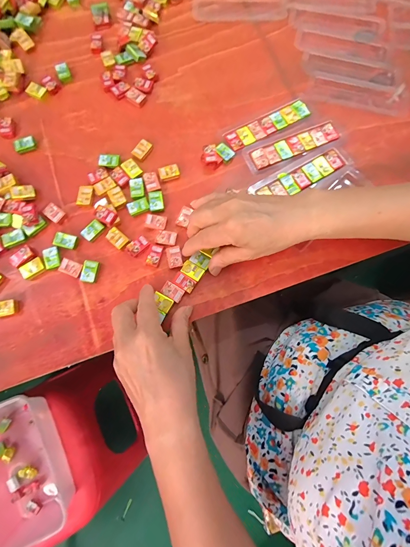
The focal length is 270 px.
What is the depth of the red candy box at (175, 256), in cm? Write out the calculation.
Opposite edges: (172, 246), (176, 268)
Real span ~ 2.6 cm
Span in pixels = sqrt((176 - 172)**2 + (268 - 246)**2) = 22 px
Distance from the camera = focal length * real span / span in pixels = 270 * 2.6 / 22 = 31.9 cm
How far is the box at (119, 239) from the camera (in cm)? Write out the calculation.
Opposite edges: (108, 230), (125, 246)
Real span ~ 2.8 cm
Span in pixels = sqrt((125 - 108)**2 + (246 - 230)**2) = 23 px
Distance from the camera = focal length * real span / span in pixels = 270 * 2.8 / 23 = 32.9 cm
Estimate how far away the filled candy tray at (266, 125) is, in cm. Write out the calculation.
Opposite edges: (227, 143), (307, 106)
Real span ~ 11.9 cm
Span in pixels = sqrt((307 - 227)**2 + (143 - 106)**2) = 88 px
Distance from the camera = focal length * real span / span in pixels = 270 * 11.9 / 88 = 36.5 cm
